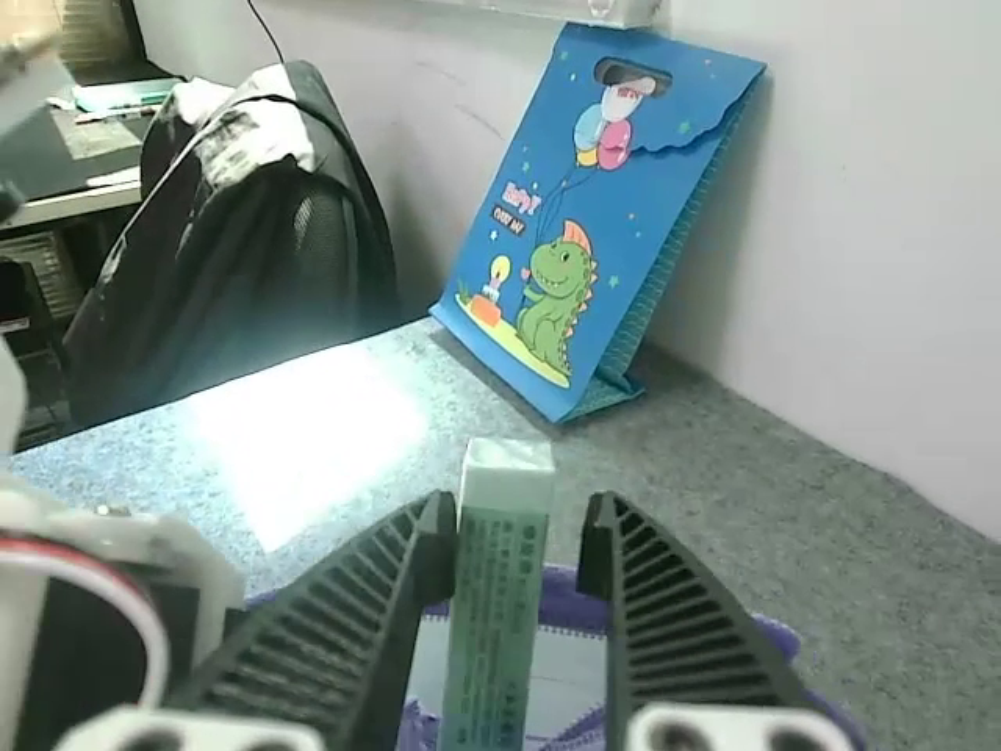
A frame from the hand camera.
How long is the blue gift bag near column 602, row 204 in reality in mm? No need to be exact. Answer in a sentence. It's about 276 millimeters long.
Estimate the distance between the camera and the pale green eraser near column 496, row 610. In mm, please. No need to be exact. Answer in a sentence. The camera is 129 millimeters from the pale green eraser near column 496, row 610.
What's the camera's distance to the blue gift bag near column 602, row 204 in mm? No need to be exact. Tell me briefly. Roughly 511 millimeters from the viewpoint.
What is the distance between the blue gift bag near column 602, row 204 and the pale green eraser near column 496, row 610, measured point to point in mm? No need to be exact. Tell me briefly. Estimated: 423 millimeters.
